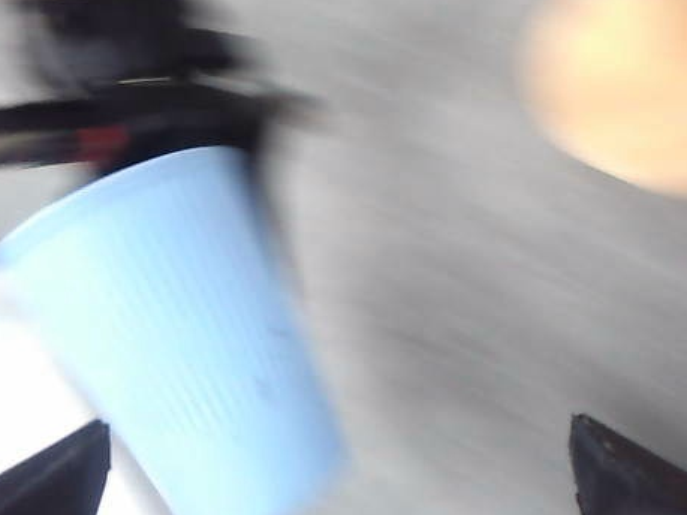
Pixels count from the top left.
Prompt: Estimate, in the real 3D scene, the distance from the spot at pixel x=409, y=265 to the spot at pixel x=401, y=286.
Response: The vector from the spot at pixel x=409, y=265 to the spot at pixel x=401, y=286 has a length of 0.5 in.

Prompt: Tell me whether the spot at pixel x=409, y=265 is closer to the camera than the spot at pixel x=264, y=401. Return a boolean.
Response: false

Prompt: Estimate the camera's range to the spot at pixel x=478, y=138.
Response: The spot at pixel x=478, y=138 sits 15.9 in from the camera.

